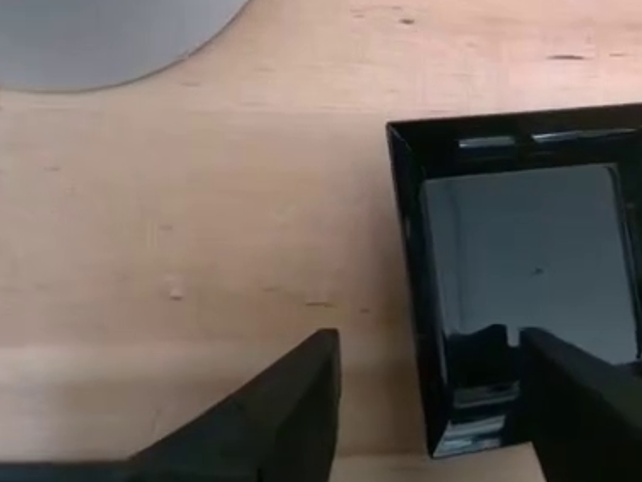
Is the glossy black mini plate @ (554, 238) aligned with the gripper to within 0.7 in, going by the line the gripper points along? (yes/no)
No
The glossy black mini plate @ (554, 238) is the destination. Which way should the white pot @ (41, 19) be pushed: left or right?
right
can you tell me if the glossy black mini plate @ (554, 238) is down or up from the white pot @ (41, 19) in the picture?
down
